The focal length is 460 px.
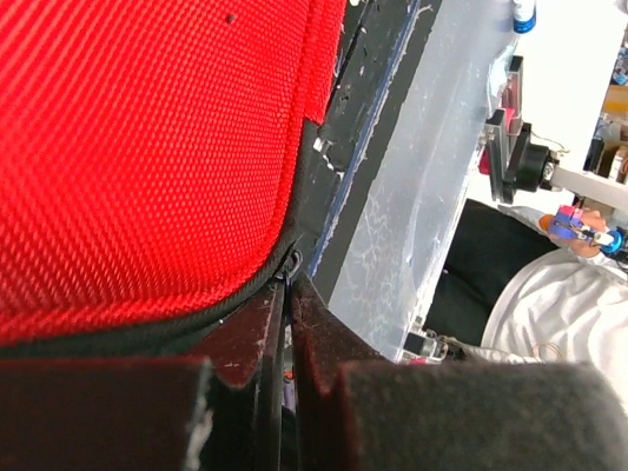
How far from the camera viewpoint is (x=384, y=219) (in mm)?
498

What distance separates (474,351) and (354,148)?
0.824 metres

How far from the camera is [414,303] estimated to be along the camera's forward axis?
73.5cm

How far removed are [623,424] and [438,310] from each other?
3.652ft

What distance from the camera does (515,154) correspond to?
105.2cm

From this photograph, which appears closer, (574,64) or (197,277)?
(197,277)

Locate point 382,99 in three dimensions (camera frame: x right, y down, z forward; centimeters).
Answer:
(5.8, -11.6, 39.5)

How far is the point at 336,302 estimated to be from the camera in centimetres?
44.1

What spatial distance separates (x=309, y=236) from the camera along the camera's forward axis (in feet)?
1.167

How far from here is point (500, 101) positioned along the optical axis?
0.839 metres

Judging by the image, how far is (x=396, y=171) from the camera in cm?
48.3

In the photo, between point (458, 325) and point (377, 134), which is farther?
point (458, 325)

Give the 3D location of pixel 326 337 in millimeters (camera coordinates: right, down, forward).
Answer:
(3, 20, 92)

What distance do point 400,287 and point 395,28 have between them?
35.5cm

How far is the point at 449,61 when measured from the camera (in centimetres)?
53.8

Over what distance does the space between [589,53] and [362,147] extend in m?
2.467

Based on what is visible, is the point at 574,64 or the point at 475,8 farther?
the point at 574,64
